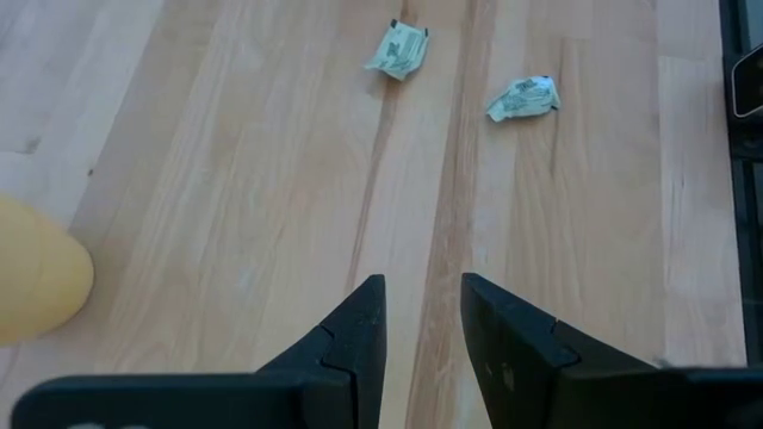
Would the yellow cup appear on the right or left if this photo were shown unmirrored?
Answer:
left
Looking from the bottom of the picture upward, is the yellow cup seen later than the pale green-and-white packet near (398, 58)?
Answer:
no
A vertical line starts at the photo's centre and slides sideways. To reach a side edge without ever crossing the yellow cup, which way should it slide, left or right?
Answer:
right
